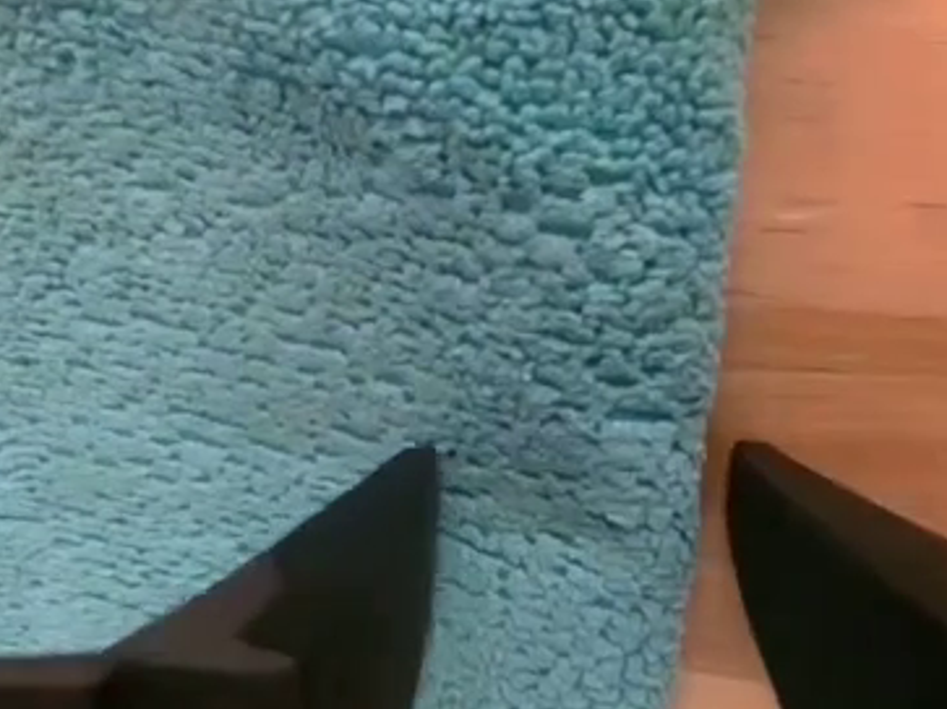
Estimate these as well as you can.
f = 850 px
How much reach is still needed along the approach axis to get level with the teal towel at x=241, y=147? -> About 1.9 cm.
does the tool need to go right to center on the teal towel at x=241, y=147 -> No.
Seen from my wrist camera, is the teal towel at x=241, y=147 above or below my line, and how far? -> Up by 4.0 cm.
